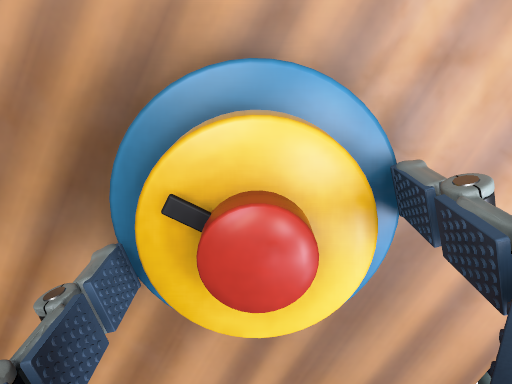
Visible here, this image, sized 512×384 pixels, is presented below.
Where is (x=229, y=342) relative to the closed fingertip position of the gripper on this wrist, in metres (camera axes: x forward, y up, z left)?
(0.067, -0.074, 0.018)

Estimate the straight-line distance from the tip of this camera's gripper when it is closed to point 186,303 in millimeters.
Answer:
42

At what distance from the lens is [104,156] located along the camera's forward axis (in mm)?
198

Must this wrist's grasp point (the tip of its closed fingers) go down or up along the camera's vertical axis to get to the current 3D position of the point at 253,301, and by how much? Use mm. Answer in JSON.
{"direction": "down", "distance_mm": 19}

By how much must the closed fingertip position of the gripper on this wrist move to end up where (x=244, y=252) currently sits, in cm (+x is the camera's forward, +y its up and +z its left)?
(-4.5, -0.1, 0.5)

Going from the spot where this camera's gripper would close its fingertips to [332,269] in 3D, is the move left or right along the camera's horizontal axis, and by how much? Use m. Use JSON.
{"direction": "right", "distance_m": 0.028}

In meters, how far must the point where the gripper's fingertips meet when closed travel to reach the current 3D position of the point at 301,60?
0.086

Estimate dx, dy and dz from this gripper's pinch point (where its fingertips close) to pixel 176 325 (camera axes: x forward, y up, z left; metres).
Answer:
(0.062, -0.062, 0.050)

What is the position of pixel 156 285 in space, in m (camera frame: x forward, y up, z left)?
(0.152, -0.037, 0.039)

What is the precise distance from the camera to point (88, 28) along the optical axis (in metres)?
0.178

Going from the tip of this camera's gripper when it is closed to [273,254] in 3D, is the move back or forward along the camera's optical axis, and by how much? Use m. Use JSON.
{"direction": "back", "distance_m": 0.045}

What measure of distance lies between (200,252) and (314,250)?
0.125 feet

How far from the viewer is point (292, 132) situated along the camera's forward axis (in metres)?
0.133

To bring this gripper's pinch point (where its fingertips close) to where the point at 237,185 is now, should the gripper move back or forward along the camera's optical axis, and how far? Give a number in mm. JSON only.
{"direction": "back", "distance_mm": 34}

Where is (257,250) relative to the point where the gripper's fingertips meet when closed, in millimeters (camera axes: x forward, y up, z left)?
(-45, 0, 1)

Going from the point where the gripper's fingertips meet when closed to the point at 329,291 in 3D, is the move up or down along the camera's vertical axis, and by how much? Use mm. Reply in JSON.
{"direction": "down", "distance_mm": 20}

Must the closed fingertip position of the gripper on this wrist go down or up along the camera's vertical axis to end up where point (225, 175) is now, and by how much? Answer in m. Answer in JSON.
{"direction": "up", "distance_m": 0.024}

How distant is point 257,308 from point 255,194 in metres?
0.040

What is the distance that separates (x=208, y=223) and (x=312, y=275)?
40 mm

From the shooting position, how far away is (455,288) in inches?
8.91
